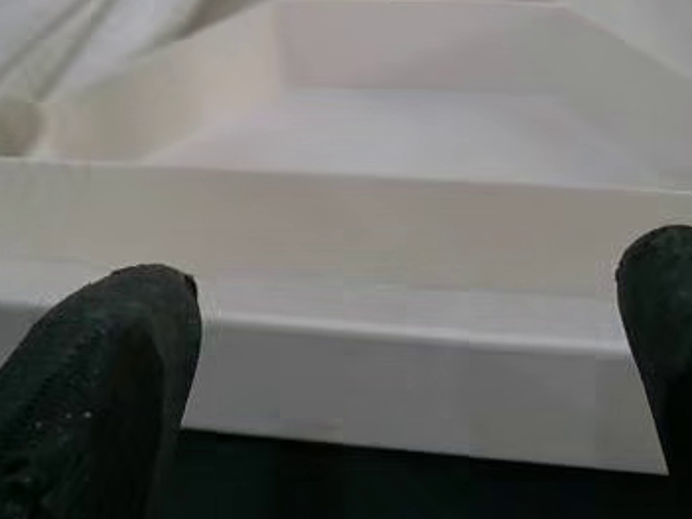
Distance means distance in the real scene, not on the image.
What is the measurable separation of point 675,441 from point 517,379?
59 mm

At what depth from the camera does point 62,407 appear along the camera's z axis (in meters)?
0.069

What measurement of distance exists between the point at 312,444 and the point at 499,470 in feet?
0.126

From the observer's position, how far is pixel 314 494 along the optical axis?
16.2cm

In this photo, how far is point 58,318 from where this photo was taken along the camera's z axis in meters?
0.079

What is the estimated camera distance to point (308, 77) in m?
0.272

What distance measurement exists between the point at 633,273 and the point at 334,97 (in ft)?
0.591

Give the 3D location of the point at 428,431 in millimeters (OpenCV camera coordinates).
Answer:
(16, 33, 156)

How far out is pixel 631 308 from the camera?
96mm

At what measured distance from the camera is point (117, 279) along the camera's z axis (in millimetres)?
91

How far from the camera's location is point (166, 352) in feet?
0.296

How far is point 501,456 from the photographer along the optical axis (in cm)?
15.8

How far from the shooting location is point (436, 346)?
0.472 feet

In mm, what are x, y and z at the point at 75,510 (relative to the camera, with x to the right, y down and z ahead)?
(-22, 20, 67)

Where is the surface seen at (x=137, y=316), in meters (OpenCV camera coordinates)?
(-0.022, 0.006, 0.083)

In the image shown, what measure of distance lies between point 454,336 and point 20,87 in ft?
0.541

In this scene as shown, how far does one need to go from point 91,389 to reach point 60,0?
242 mm
